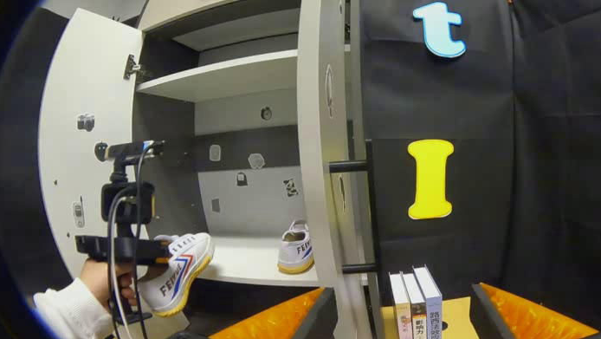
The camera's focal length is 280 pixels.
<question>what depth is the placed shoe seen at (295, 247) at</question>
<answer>20.8 inches</answer>
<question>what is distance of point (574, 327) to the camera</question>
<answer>1.9 inches</answer>
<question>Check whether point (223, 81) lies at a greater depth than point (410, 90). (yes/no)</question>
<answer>no</answer>
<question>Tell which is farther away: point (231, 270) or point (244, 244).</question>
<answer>point (244, 244)</answer>
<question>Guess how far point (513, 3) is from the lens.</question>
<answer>27.9 inches</answer>
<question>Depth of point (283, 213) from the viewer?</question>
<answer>31.0 inches</answer>
